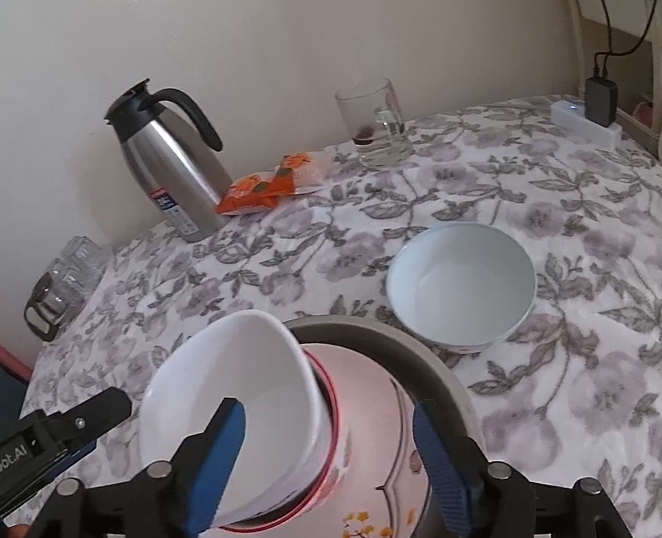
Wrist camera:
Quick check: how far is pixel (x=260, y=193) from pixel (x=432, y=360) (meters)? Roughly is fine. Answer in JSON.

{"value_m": 0.37}

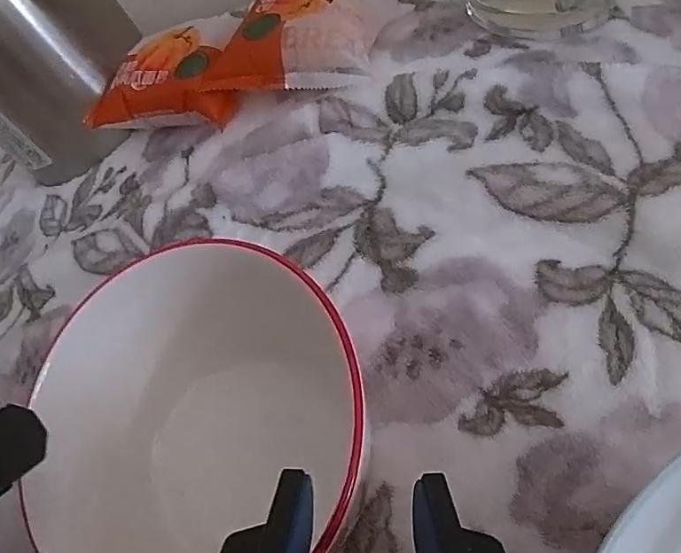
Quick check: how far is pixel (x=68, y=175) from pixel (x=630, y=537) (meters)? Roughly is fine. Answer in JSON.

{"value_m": 0.36}

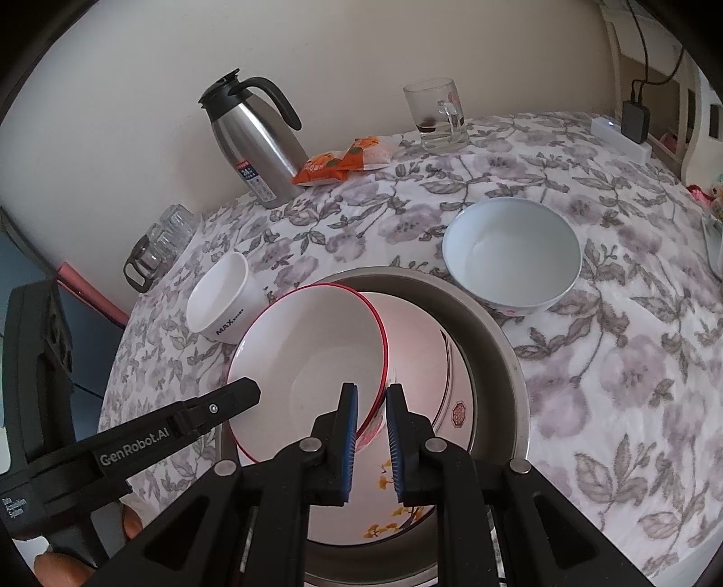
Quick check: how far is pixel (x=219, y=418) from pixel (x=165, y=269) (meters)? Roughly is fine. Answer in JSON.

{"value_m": 0.66}

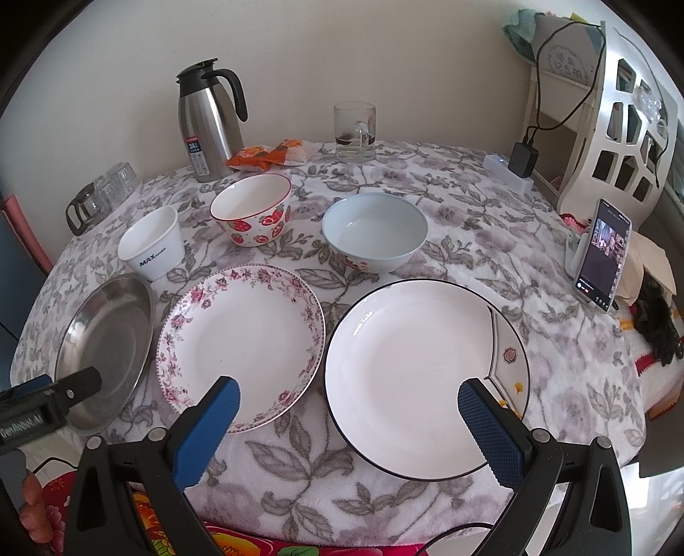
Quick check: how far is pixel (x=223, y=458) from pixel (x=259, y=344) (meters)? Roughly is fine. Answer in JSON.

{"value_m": 0.12}

